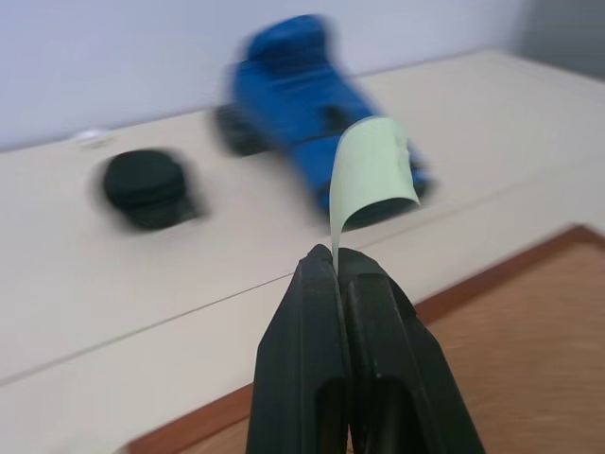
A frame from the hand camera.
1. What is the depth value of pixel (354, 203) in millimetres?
93 millimetres
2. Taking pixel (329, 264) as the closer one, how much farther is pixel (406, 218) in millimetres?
272 millimetres
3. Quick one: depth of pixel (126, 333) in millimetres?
264 millimetres
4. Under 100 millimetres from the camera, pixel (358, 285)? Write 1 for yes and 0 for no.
1
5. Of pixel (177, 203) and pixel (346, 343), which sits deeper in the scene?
Pixel (177, 203)
